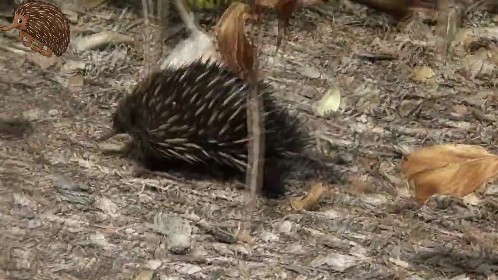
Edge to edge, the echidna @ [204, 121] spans 0.19 m.
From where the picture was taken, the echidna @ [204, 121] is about 1.50 m away.
